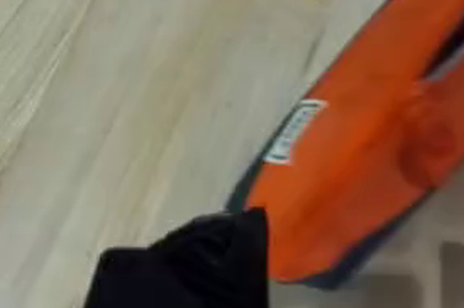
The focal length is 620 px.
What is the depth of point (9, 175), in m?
0.348
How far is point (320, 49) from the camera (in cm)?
36.5
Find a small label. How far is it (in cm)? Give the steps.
Location: (278, 156)
Opposite edges: (274, 162), (313, 101)
Apparent span = sqrt((313 - 274)^2 + (162 - 101)^2) = 72 px
Actual span: about 3.7 cm
Depth = focal length * actual span / apparent span = 620 * 3.7 / 72 = 31.9 cm
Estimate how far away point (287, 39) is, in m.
0.367
